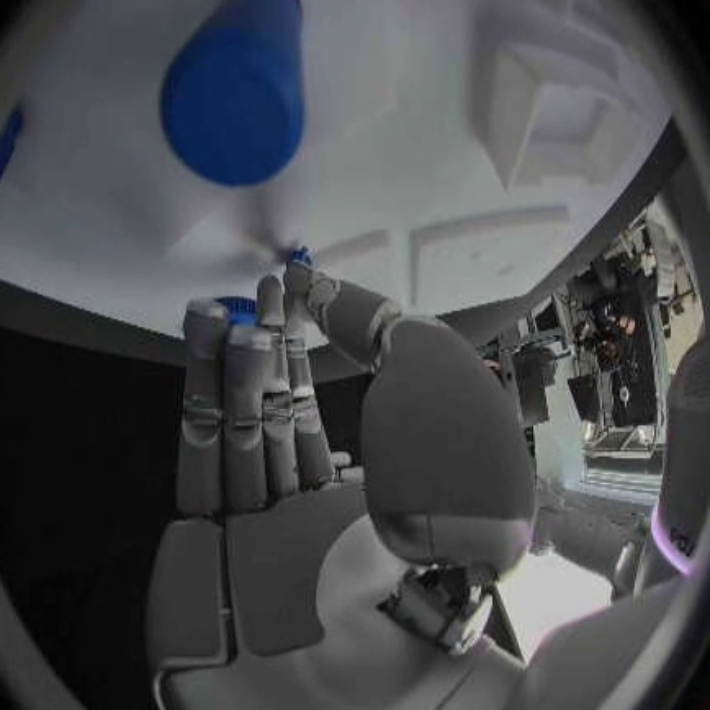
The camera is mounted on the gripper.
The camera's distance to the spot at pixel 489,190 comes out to 4 in.
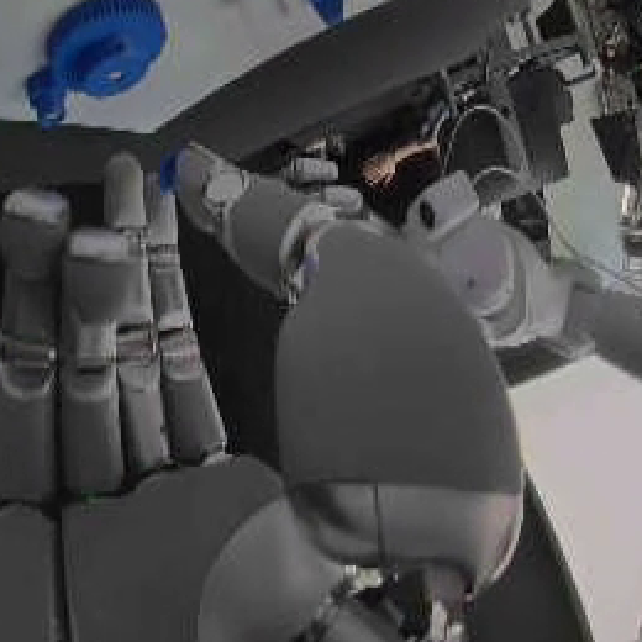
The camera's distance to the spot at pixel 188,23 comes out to 6 in.
